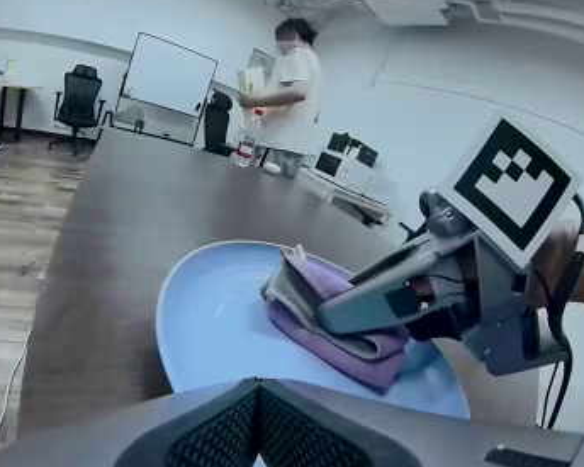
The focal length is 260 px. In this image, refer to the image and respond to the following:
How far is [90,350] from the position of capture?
0.113 metres

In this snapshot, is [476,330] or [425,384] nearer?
[476,330]

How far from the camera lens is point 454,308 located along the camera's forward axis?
0.172 m

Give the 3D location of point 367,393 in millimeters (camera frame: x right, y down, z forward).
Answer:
(61, 120, 174)

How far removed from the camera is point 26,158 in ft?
6.343

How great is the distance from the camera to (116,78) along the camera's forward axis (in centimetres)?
308.5

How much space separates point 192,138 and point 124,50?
1800mm

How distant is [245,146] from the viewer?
40.10 inches

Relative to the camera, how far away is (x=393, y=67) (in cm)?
310.1

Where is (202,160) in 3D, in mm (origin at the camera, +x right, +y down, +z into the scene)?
(-290, -248, 808)

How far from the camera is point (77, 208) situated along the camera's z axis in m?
0.237

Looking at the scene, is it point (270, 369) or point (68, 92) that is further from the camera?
point (68, 92)

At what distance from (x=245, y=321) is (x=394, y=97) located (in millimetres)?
3621

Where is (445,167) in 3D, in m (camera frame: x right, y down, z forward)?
(1.589, -0.692, 2.500)

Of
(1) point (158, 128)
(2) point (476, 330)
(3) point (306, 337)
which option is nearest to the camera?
(2) point (476, 330)

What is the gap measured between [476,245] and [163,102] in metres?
4.314

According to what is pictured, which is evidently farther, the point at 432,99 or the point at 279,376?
the point at 432,99

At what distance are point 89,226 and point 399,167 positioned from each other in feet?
10.228

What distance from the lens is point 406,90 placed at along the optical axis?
2.921 metres

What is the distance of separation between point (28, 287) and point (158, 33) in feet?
13.513

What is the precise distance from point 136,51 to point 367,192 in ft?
11.793

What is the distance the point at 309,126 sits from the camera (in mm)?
1726

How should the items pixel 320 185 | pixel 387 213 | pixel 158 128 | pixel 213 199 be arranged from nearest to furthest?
1. pixel 213 199
2. pixel 320 185
3. pixel 387 213
4. pixel 158 128
